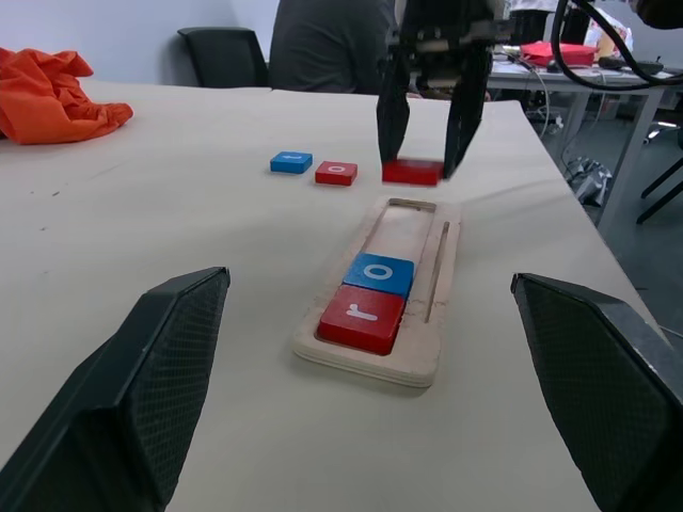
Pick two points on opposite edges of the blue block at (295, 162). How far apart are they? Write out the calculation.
True size ≈ 3.5 cm
Opposite edges: (270, 162), (312, 162)
Size in pixels = 312 - 270 = 42 px
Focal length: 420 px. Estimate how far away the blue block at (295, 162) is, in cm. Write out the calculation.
Depth = focal length × true size / size in pixels = 420 × 3.5 / 42 = 35.0 cm
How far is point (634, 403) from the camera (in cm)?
6.2
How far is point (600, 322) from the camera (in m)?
0.07
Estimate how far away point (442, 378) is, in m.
0.16
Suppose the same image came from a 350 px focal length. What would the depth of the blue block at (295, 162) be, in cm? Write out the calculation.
Depth = focal length × true size / size in pixels = 350 × 3.5 / 42 = 29.2 cm
